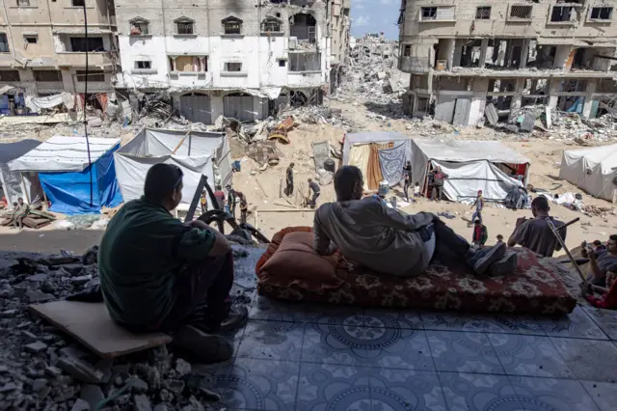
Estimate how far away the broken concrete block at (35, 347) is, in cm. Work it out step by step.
Opposite edges: (26, 350), (46, 344)
Actual size ≈ 12.3 cm
Apparent size = √((46 - 26)² + (350 - 344)²) = 21 px
Focal length ≈ 420 px
Depth = focal length × actual size / apparent size = 420 × 12.3 / 21 = 246.0 cm
